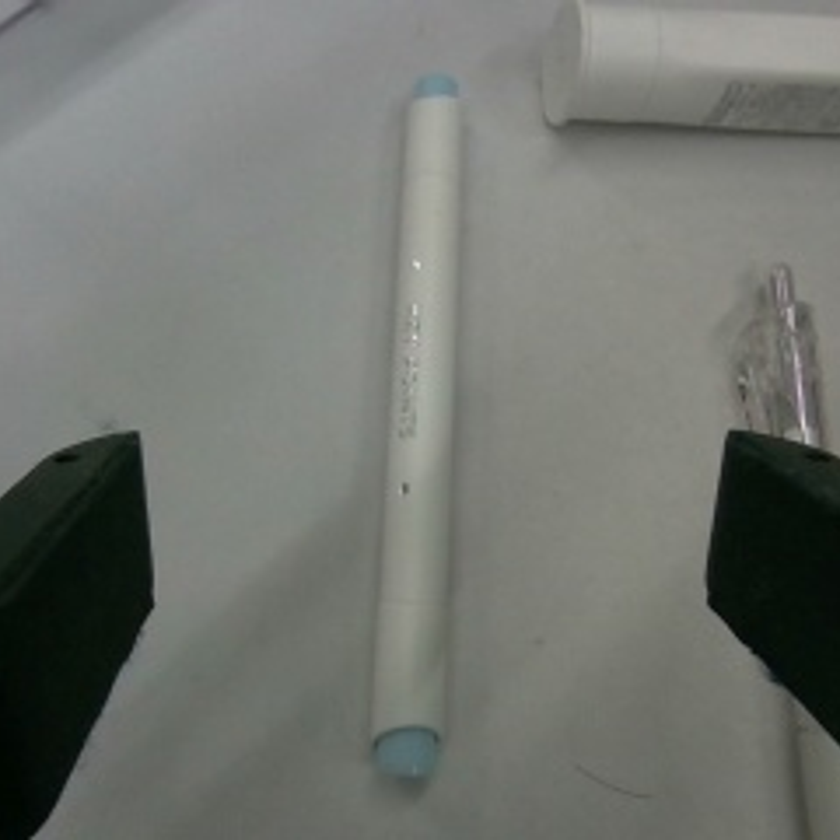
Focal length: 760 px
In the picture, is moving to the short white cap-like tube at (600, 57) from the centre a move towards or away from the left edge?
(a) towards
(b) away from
b
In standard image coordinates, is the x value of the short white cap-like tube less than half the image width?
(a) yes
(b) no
b
